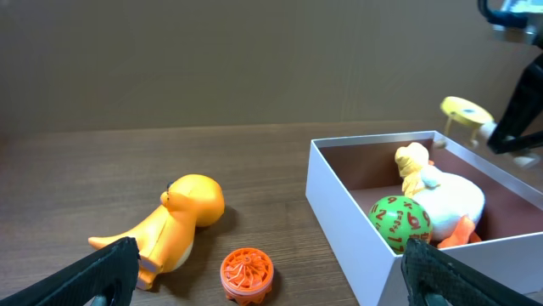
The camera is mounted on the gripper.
(1) Which way should the gripper move sideways to bump into the green ball seen at (399, 217), left or right, from the camera's view?
Solution: Right
(2) If this image were split down the middle into two tiles, which tile would hold the green ball seen at (399, 217), right or left?
Solution: Right
